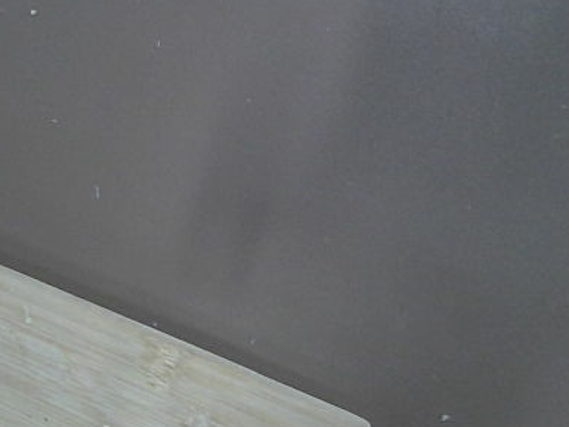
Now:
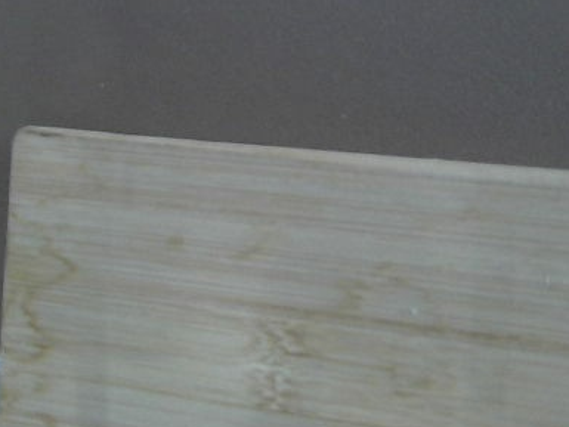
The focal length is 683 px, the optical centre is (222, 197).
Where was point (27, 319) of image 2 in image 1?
out of view
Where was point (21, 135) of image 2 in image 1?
out of view
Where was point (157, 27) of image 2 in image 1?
out of view
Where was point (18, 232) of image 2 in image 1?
out of view
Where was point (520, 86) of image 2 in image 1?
out of view
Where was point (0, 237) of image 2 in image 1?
out of view
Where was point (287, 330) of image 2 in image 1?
out of view
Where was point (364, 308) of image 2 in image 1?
out of view
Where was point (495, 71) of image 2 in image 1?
out of view
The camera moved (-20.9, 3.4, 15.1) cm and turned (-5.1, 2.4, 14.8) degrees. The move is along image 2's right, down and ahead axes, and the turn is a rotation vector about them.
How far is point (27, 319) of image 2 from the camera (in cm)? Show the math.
Same point in image 1: out of view, so can't triangulate
Depth ≈ 17.6 cm
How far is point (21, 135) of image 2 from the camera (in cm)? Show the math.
Same point in image 1: out of view, so can't triangulate
Depth ≈ 17.5 cm
